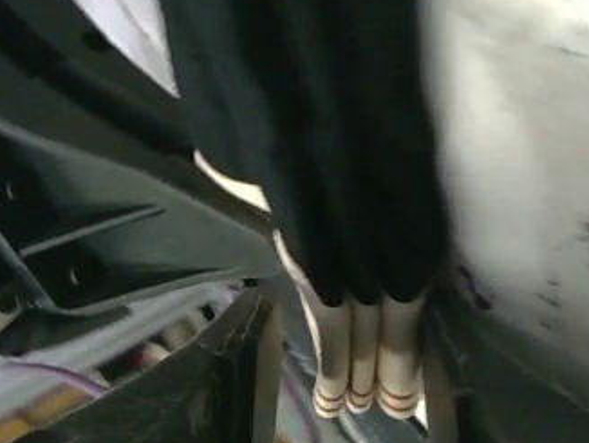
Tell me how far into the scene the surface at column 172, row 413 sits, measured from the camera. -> 101 millimetres
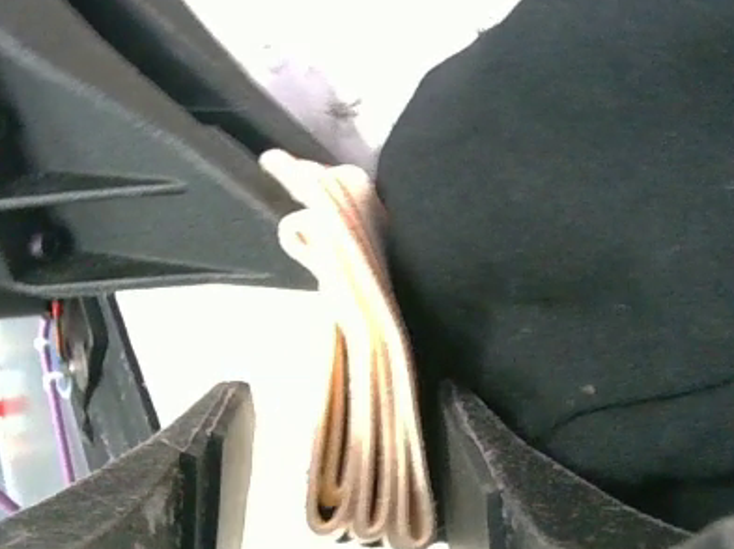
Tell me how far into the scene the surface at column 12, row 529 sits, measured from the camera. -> 74 millimetres
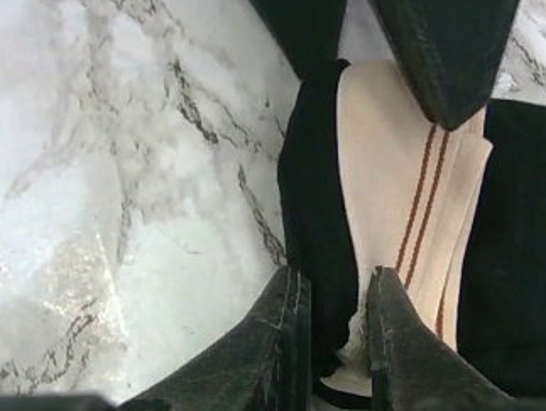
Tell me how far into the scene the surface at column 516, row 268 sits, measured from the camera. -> 158 millimetres
